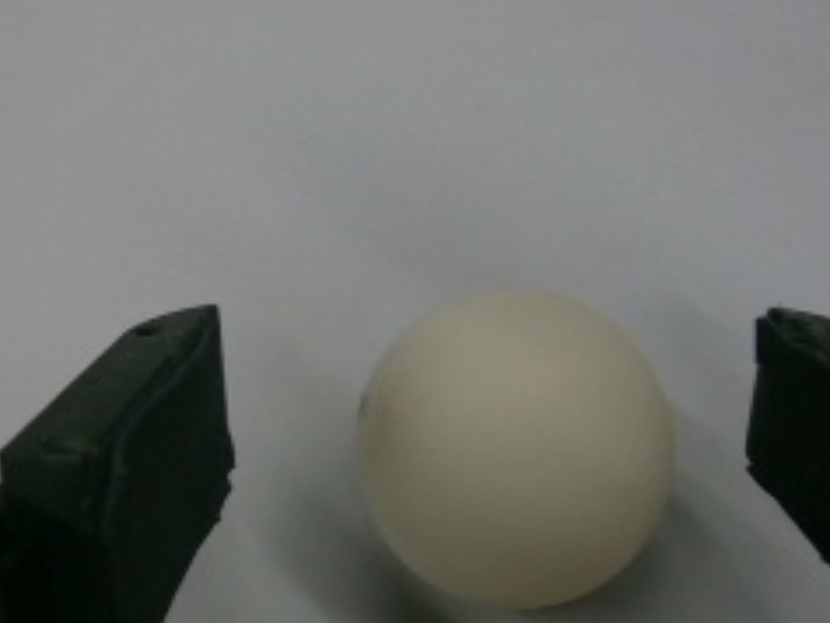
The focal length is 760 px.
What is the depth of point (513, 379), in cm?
8.3
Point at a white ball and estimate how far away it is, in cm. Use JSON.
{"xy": [516, 421], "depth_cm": 8.1}
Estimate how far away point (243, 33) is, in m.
0.16
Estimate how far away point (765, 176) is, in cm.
14.4
